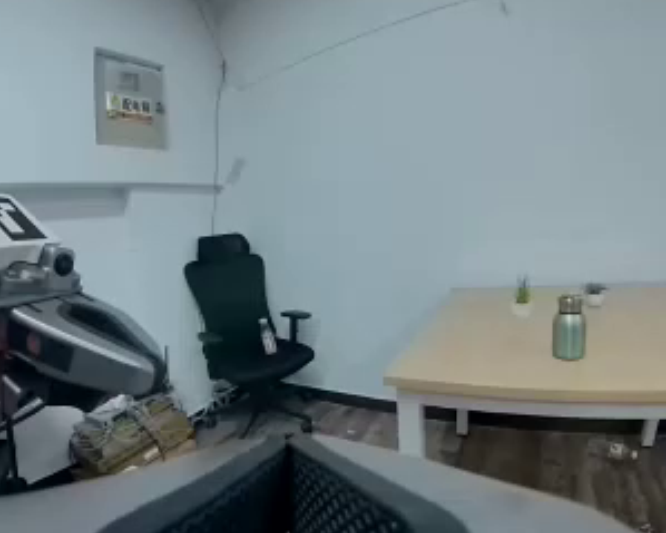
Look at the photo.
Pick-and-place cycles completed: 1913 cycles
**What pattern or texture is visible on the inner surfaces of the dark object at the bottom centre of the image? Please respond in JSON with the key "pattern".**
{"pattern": "mesh-like grid"}

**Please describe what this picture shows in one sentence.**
The picture shows a room with pale walls, containing a black office chair in the corner, a light wooden table bearing a green bottle and two small potted plants, and robotic-looking equipment on the left.

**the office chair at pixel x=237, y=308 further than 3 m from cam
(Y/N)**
N.

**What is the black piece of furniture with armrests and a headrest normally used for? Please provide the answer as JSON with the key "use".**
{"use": "sitting"}

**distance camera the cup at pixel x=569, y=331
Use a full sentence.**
In this image, the depth of the cup at pixel x=569, y=331 is roughly 0.65 m.

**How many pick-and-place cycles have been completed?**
A total of 1913 pick-and-place cycles have been completed.

